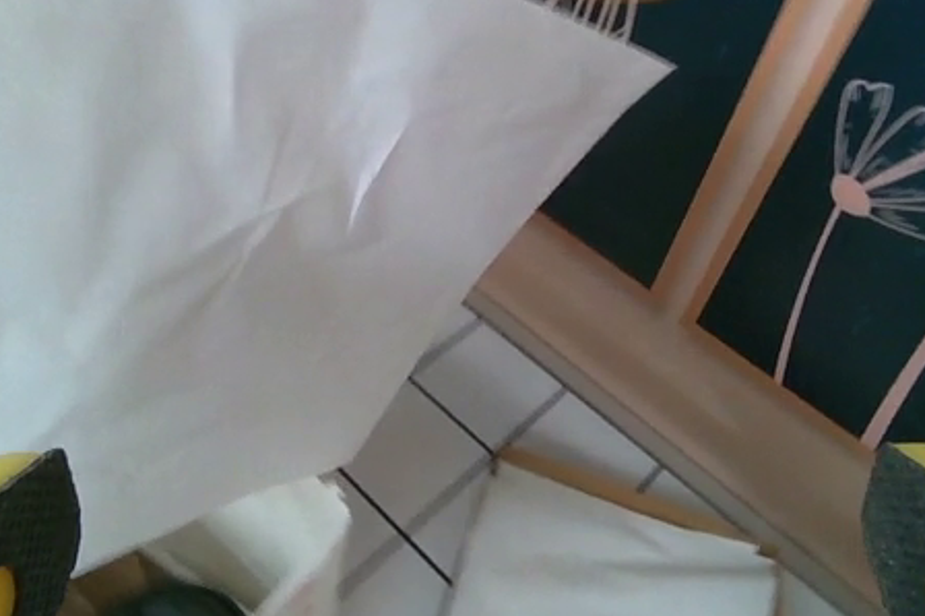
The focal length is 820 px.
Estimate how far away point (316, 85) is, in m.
0.183
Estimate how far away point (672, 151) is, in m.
0.594
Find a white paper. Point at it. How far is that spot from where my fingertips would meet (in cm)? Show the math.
Where the fingertips would meet: pixel (469, 495), depth ≈ 9.3 cm
White paper: pixel (579, 588), depth ≈ 52.7 cm
Ahead = object depth - fingertip depth = 52.7 - 9.3 = 43.4 cm
Right of the fingertips ≈ 8.1 cm
Down from the fingertips ≈ 22.1 cm
Total distance = sqrt(ahead^2 + right^2 + down^2) = sqrt(43.4^2 + 8.1^2 + 22.1^2) = 49.4 cm
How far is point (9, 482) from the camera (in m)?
0.082
